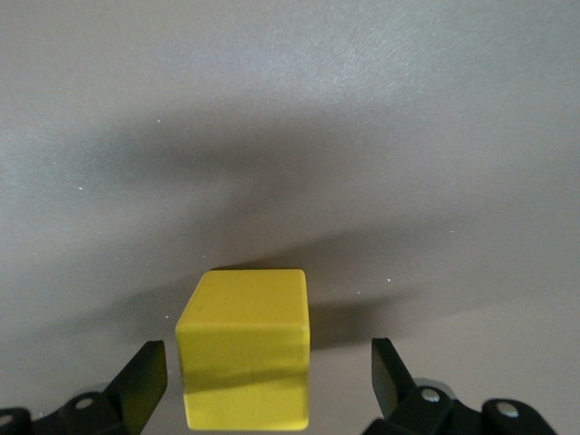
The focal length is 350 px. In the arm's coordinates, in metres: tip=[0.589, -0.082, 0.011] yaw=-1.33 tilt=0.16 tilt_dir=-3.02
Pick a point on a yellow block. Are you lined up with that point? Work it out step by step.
Yellow block: at (244, 357)
Where the gripper would land: (269, 346)
Error right in the image ≈ -0.007 m
Error up in the image ≈ 0.015 m, after correcting for the viewing angle (in raw pixels, the point is below the landing spot)
Image right, in the arm's axes = (cos(yaw), sin(yaw)) = (cos(-1.33), sin(-1.33)) = (0.238, -0.971)
Image up, in the arm's axes = (-sin(yaw), cos(yaw)) = (0.971, 0.238)
Move = error right * image right + error up * image up = -0.007 * (0.238, -0.971) + 0.015 * (0.971, 0.238) = (0.013, 0.010) m
New position = tip + move = (0.589, -0.082) + (0.013, 0.010) = (0.602, -0.072) m
Distance to move = sqrt(0.013^2 + 0.010^2) = 0.016 m
Lined up (within 0.02 m)? 0.016 < 0.02, so yes
